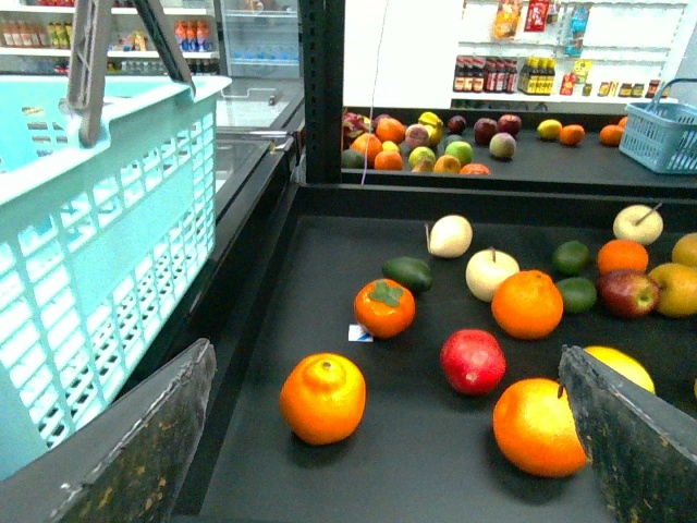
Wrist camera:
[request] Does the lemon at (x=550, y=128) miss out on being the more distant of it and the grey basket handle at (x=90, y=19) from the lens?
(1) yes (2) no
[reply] 2
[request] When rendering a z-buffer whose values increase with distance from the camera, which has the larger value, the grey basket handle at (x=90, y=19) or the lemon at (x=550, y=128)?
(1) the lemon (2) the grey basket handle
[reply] 1
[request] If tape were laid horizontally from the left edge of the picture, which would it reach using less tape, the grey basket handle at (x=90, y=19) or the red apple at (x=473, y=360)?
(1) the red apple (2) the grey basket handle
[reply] 2
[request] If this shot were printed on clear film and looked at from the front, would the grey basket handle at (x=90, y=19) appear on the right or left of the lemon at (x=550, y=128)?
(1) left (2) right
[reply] 1
